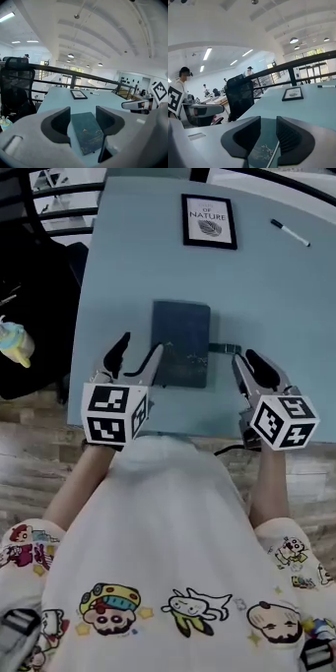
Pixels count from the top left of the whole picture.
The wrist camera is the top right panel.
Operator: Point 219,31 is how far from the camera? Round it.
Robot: 1.7 m
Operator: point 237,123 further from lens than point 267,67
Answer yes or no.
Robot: no
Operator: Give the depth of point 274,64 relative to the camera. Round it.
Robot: 4.8 m
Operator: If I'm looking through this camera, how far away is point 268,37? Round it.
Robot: 3.9 m
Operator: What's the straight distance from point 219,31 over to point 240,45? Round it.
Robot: 0.9 m
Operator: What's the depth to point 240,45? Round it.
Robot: 2.3 m
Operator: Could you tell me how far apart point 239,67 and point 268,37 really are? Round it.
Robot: 3.6 m
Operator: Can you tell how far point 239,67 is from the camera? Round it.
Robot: 6.2 m
